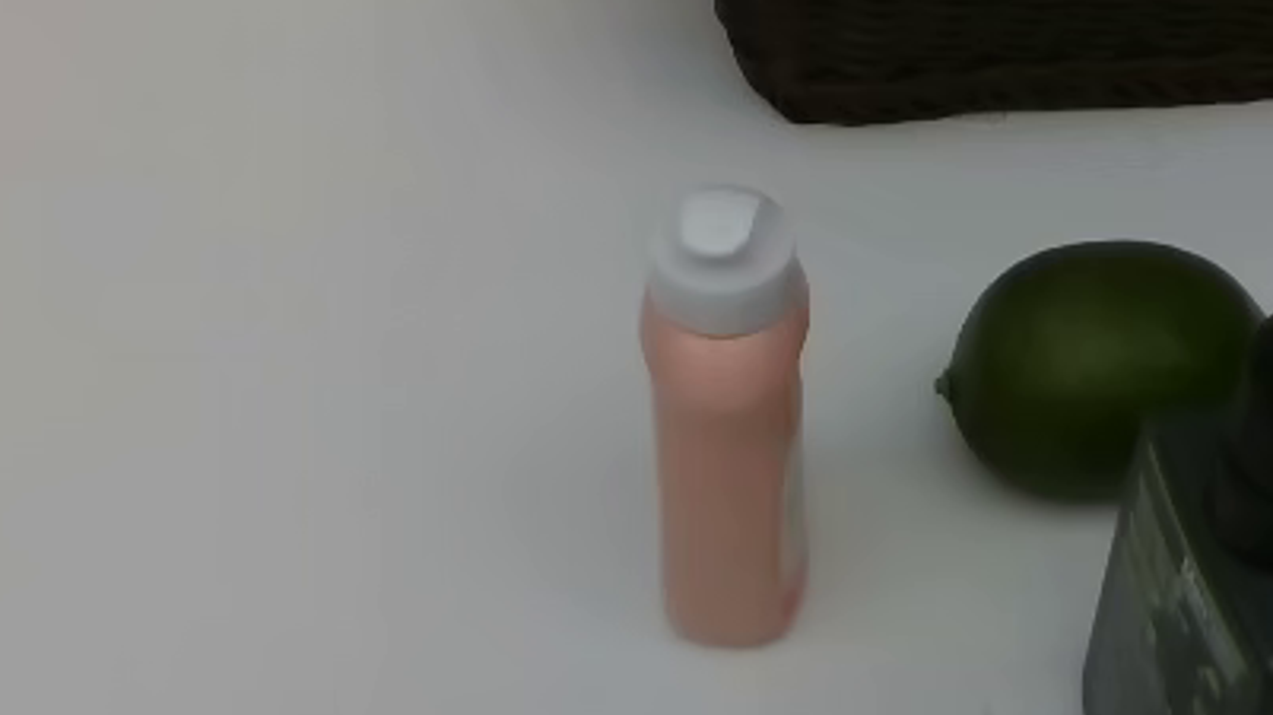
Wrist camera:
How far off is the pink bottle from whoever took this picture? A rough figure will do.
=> I'd estimate 37 cm.
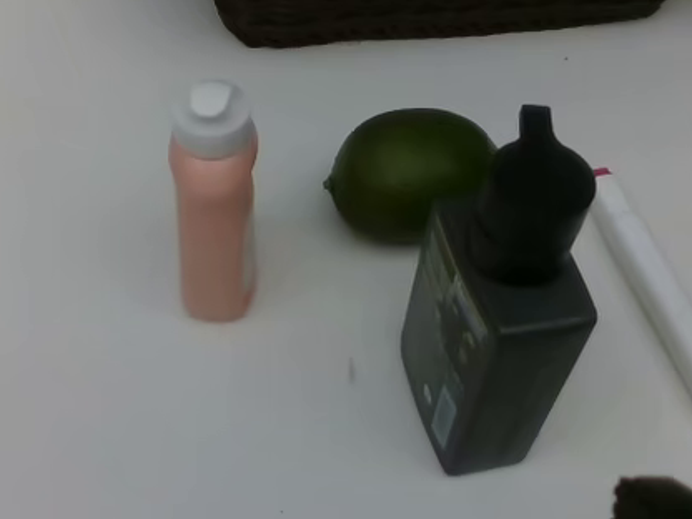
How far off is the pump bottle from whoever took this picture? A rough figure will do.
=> I'd estimate 31 cm.
